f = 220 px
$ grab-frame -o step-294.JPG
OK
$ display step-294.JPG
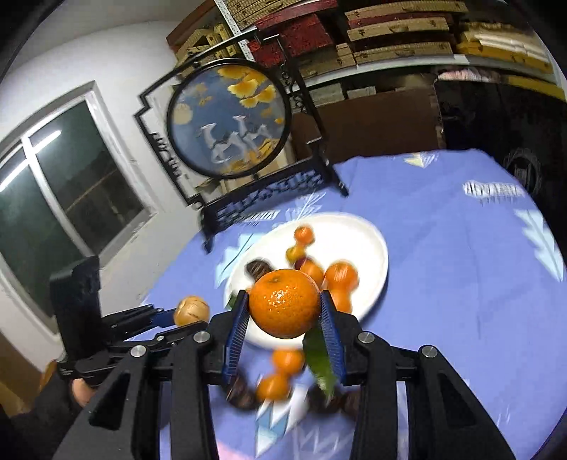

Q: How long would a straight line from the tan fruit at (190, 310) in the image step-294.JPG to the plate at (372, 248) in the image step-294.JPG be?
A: 25.5 cm
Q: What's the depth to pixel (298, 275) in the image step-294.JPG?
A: 12.1 cm
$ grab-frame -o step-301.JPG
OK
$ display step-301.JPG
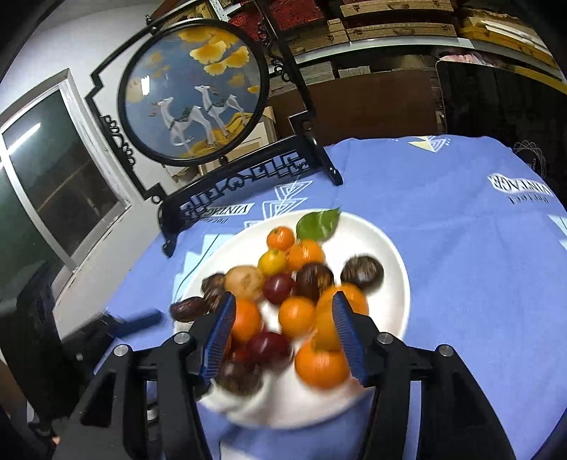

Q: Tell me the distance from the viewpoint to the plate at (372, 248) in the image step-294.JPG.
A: 30.5 cm
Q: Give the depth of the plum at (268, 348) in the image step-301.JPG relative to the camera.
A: 16.3 cm
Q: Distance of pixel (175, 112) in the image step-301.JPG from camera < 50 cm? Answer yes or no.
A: Yes
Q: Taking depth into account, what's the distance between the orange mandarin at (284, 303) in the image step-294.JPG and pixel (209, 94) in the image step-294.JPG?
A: 50.2 cm
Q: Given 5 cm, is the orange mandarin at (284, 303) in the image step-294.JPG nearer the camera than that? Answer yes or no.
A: No
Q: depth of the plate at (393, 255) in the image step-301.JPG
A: 18.8 cm
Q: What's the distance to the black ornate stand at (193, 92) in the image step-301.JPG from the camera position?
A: 30.5 cm
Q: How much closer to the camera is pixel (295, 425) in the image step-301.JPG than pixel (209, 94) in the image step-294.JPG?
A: 28.6 cm
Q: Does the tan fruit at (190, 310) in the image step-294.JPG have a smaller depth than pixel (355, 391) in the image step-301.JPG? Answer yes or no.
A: No
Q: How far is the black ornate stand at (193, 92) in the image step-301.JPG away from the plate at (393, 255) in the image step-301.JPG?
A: 41.1 cm
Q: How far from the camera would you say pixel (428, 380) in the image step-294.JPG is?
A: 5.0 cm
